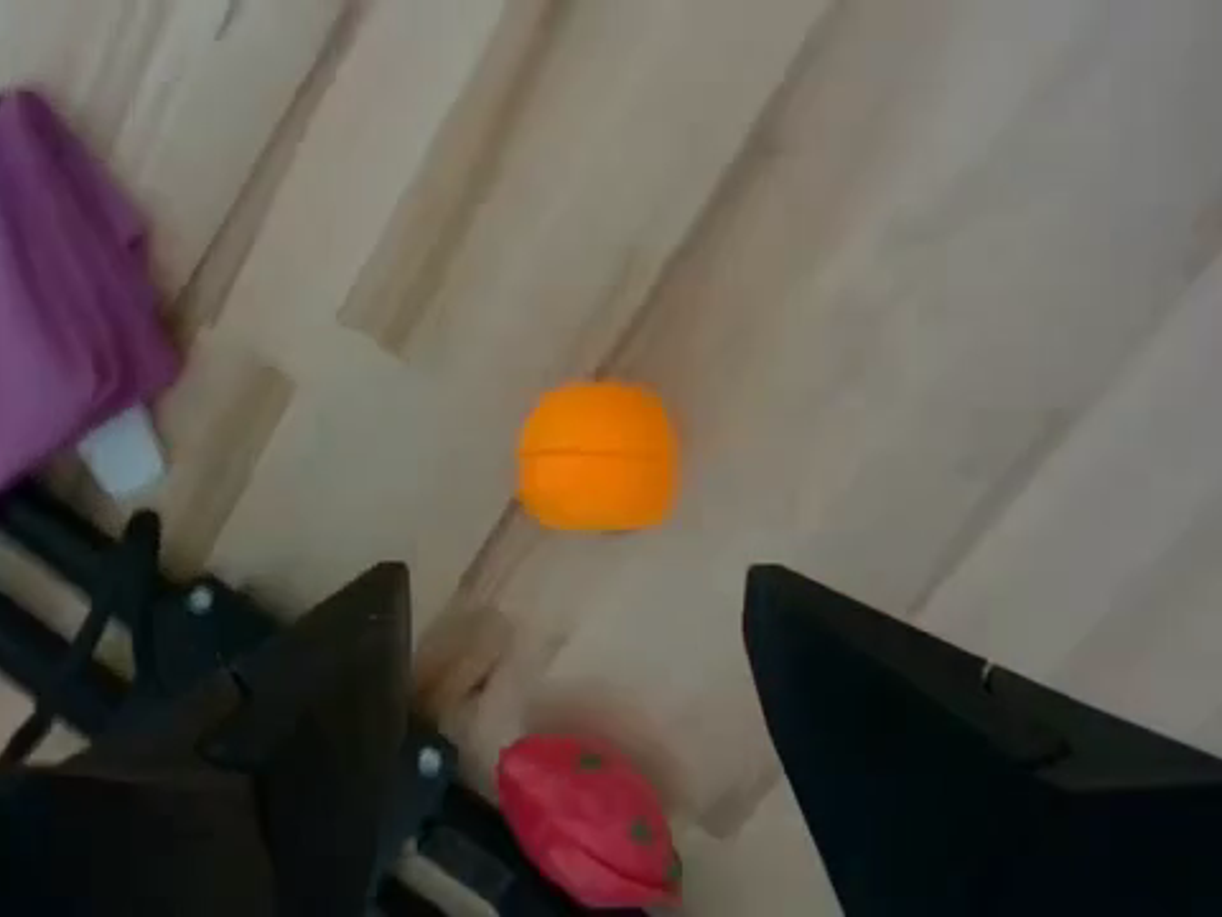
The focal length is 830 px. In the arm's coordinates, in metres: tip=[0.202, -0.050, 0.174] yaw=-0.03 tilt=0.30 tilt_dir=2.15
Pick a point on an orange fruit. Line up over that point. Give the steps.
Orange fruit: at (594, 457)
Spot straight below the gripper: (625, 482)
Gap right in the picture ≈ -0.009 m
Gap up in the picture ≈ 0.008 m
Picture right, in the arm's axes = (cos(yaw), sin(yaw)) = (cos(-0.03), sin(-0.03)) = (1.000, -0.030)
Picture up, in the arm's axes = (-sin(yaw), cos(yaw)) = (0.030, 1.000)
Move = gap right * picture right + gap up * picture up = -0.009 * (1.000, -0.030) + 0.008 * (0.030, 1.000) = (-0.009, 0.008) m
New position = tip + move = (0.202, -0.050) + (-0.009, 0.008) = (0.193, -0.042) m
Distance to move = sqrt((-0.009)^2 + 0.008^2) = 0.012 m
Lined up to begin with (within 0.02 m)? 0.012 < 0.02, so yes
